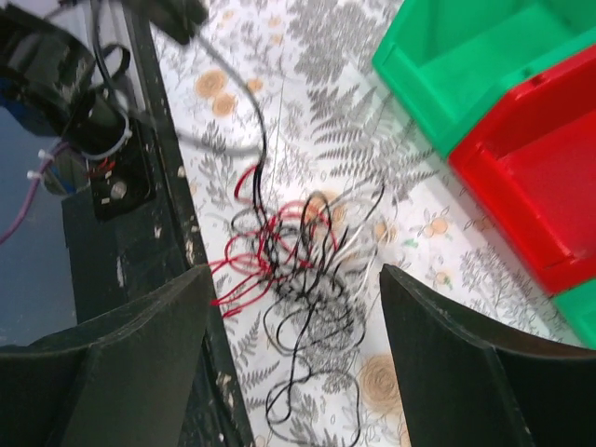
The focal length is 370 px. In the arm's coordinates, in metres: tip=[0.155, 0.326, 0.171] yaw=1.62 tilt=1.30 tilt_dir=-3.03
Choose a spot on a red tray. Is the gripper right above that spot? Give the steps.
Red tray: at (526, 162)
Where the gripper would land: (346, 330)
Gap right in the picture ~ 0.153 m
Gap up in the picture ~ 0.123 m
Picture right, in the arm's axes = (cos(yaw), sin(yaw)) = (cos(1.62), sin(1.62)) = (-0.049, 0.999)
Picture up, in the arm's axes = (-sin(yaw), cos(yaw)) = (-0.999, -0.049)
Move = gap right * picture right + gap up * picture up = 0.153 * (-0.049, 0.999) + 0.123 * (-0.999, -0.049) = (-0.130, 0.147) m
Goal = tip + move = (0.155, 0.326) + (-0.130, 0.147) = (0.025, 0.473) m
Distance to move = sqrt((-0.130)**2 + 0.147**2) = 0.196 m
Lined up (within 0.02 m)? 0.196 >= 0.02, so no
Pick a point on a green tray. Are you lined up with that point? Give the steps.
Green tray: at (450, 56)
Where the gripper would land: (346, 330)
Gap right in the picture ~ 0.114 m
Gap up in the picture ~ 0.247 m
Picture right, in the arm's axes = (cos(yaw), sin(yaw)) = (cos(1.62), sin(1.62)) = (-0.049, 0.999)
Picture up, in the arm's axes = (-sin(yaw), cos(yaw)) = (-0.999, -0.049)
Move = gap right * picture right + gap up * picture up = 0.114 * (-0.049, 0.999) + 0.247 * (-0.999, -0.049) = (-0.252, 0.102) m
Goal = tip + move = (0.155, 0.326) + (-0.252, 0.102) = (-0.097, 0.428) m
Distance to move = sqrt((-0.252)**2 + 0.102**2) = 0.272 m
Lined up (within 0.02 m)? 0.272 >= 0.02, so no
